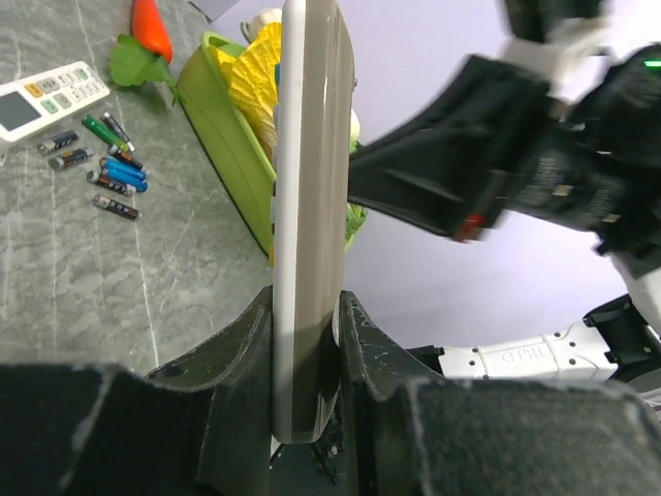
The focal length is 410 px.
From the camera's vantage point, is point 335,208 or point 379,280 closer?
point 335,208

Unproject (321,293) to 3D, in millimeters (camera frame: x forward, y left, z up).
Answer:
(114, 2, -12)

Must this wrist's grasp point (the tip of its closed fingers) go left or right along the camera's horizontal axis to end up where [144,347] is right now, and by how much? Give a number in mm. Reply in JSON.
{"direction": "left", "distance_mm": 138}

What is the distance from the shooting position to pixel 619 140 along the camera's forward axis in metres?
0.241

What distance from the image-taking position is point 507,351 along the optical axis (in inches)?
18.67

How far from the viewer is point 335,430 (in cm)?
48.5

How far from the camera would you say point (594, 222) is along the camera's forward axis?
0.906 feet

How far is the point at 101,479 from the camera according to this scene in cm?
3.6

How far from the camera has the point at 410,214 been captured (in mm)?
246

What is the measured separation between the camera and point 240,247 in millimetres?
514

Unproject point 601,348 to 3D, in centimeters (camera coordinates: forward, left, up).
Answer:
(45.9, -31.3, -11.3)

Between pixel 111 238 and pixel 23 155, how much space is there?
84 mm

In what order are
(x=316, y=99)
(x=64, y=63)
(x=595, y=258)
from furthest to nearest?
(x=595, y=258)
(x=64, y=63)
(x=316, y=99)

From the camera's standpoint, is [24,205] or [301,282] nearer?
[301,282]

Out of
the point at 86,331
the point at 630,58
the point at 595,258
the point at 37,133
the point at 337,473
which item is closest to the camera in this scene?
the point at 630,58

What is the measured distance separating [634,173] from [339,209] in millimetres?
247

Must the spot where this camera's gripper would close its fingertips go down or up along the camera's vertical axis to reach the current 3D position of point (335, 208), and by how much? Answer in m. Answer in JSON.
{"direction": "up", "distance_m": 0.030}

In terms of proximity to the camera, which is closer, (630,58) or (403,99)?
(630,58)

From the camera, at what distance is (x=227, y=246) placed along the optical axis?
0.490 m

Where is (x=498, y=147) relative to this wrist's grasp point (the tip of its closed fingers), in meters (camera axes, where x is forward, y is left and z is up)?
(0.069, -0.098, 0.074)

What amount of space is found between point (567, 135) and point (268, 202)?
0.357 metres

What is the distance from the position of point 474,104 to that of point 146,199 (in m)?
0.314

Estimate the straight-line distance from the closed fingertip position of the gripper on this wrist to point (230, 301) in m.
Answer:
0.313

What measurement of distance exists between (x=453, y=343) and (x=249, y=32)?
0.642 metres

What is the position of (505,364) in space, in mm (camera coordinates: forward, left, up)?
(464, -204, -131)

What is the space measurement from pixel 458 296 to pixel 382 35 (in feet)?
1.668

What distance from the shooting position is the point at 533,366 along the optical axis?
458mm
